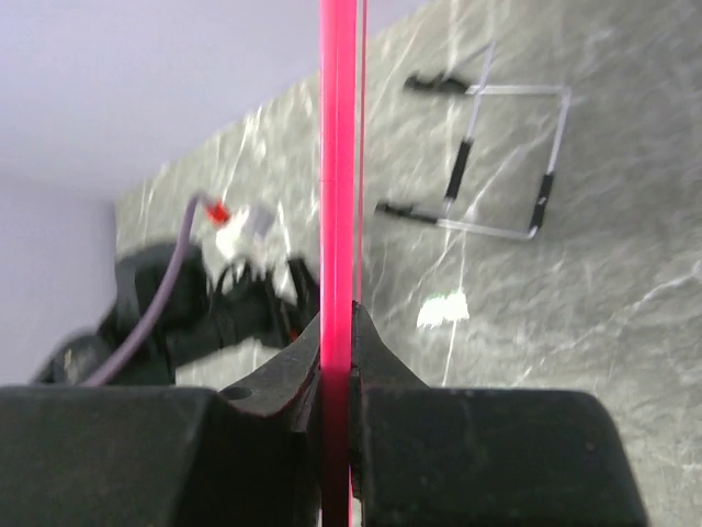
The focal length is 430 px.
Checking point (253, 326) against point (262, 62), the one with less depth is point (253, 326).
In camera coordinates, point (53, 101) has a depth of 59.9 centimeters.
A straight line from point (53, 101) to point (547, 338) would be 70.6 centimeters long.
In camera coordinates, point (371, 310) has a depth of 52.4 centimeters.
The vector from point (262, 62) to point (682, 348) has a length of 57.5 centimeters.
